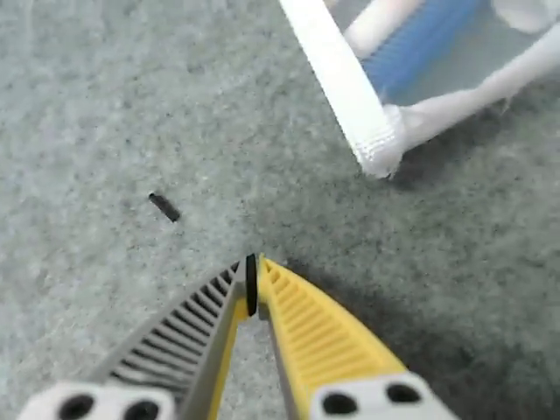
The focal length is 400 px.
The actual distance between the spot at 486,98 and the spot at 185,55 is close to 0.096 meters.
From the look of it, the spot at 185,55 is 0.138 meters from the camera.
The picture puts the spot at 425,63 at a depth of 0.125 meters.
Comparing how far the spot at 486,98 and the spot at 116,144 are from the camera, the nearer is the spot at 486,98.
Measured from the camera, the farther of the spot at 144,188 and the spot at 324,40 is the spot at 144,188.
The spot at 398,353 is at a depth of 0.125 meters.
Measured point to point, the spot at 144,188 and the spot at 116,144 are 0.019 meters apart.
